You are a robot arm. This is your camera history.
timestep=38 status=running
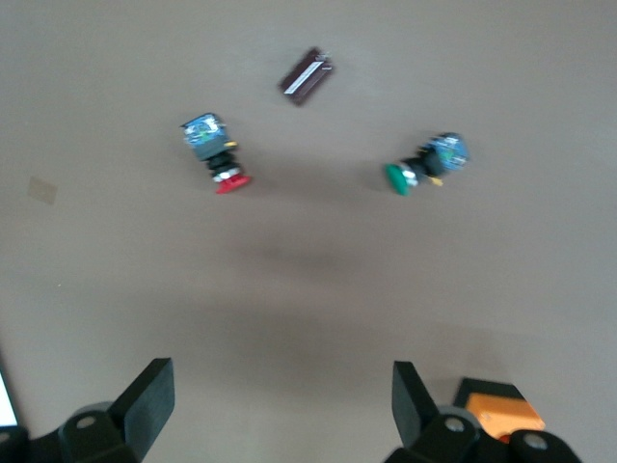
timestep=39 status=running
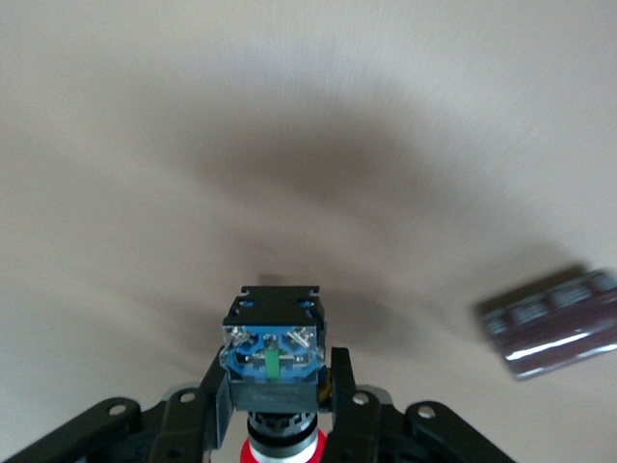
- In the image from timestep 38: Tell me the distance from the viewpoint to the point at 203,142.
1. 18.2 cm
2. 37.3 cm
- 2
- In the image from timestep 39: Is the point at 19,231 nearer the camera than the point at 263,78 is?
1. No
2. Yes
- 1
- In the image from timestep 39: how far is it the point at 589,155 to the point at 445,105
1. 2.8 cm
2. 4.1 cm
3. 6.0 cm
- 3
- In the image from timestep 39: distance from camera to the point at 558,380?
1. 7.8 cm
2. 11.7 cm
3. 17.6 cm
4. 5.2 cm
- 3
